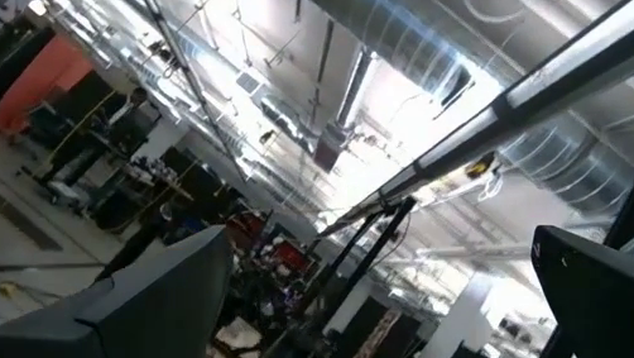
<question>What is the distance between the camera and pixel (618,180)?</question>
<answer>about 2.16 m</answer>
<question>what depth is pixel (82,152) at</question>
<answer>about 5.30 m</answer>
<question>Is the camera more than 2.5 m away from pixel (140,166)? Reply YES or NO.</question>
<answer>YES</answer>
